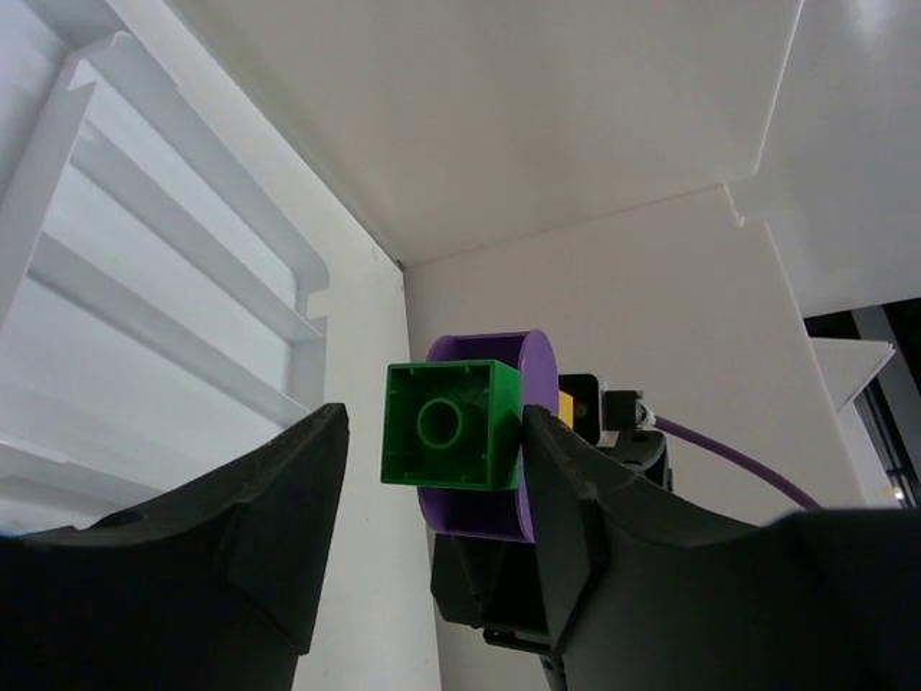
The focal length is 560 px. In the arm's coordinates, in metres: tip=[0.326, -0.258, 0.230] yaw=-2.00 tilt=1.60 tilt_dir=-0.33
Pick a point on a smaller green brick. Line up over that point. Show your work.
Smaller green brick: pixel (452, 418)
Going straight down, the gripper lands at: (441, 414)
Offset right in the picture ≈ -0.001 m
Offset up in the picture ≈ -0.004 m
Picture right, in the arm's axes = (cos(yaw), sin(yaw)) = (cos(-2.00), sin(-2.00)) = (-0.416, -0.909)
Picture up, in the arm's axes = (-sin(yaw), cos(yaw)) = (0.909, -0.416)
Move = offset right × picture right + offset up × picture up = -0.001 × (-0.416, -0.909) + (-0.004) × (0.909, -0.416) = (-0.003, 0.003) m
Goal = tip + move = (0.326, -0.258) + (-0.003, 0.003) = (0.323, -0.255) m
Length of the move = √((-0.003)² + 0.003²) = 0.004 m
Lined up before the move (within 0.02 m)? 0.004 < 0.02, so yes
